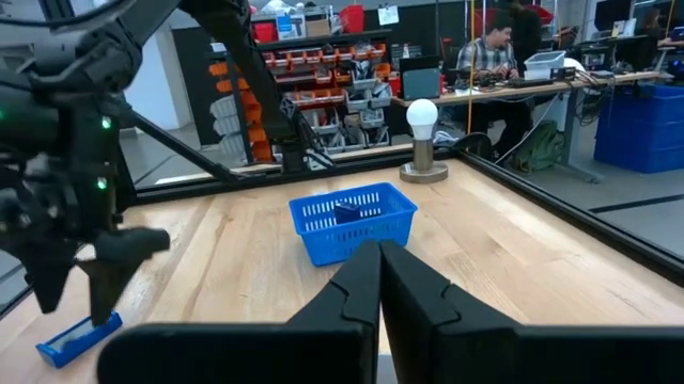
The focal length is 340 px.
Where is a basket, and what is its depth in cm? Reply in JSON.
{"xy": [331, 239], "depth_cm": 42.5}
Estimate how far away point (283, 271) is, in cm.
43.9
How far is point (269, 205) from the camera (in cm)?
64.5
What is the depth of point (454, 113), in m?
2.61
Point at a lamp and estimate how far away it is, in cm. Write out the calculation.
Position in the image: (421, 171)
Edge pixels: (423, 99), (423, 182)
Apparent span = 182 − 99 = 83 px
Actual span ≈ 15.9 cm
Depth = focal length × actual span ÷ apparent span = 340 × 15.9 ÷ 83 = 65.1 cm
